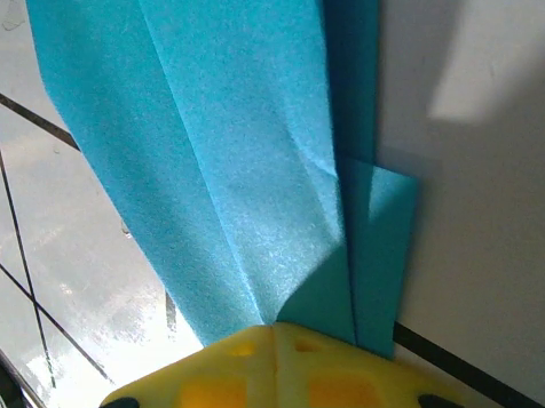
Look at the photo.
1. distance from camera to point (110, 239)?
That's 131 mm.
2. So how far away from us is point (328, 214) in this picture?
70 mm.
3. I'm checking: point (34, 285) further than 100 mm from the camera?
Yes.
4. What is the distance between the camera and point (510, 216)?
Looks like 56 mm.
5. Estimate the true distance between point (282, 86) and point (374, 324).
My estimate is 41 mm.
